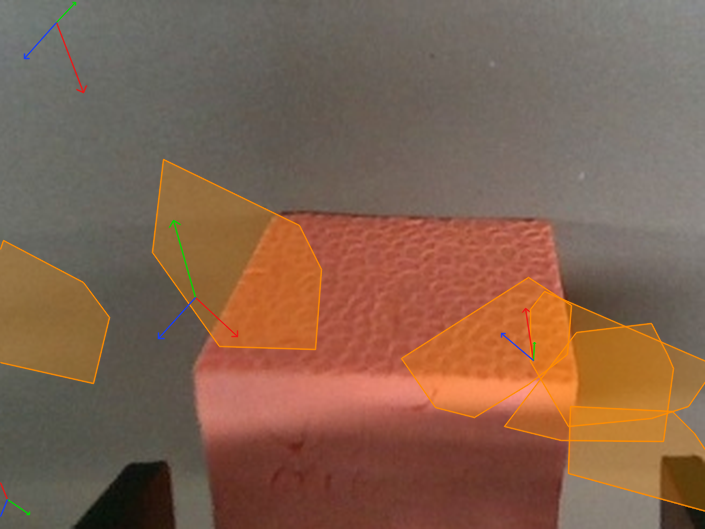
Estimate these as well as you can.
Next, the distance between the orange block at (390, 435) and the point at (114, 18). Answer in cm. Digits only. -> 10.2
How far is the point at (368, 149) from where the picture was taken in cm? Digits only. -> 17.9
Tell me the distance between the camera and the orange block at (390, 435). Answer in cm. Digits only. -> 13.9
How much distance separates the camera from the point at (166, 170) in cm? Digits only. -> 18.8
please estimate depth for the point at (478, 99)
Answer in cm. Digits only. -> 17.0
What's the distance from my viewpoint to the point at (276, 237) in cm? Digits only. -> 17.9
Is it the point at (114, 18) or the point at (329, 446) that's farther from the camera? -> point at (114, 18)
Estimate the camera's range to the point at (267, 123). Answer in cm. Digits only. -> 18.0
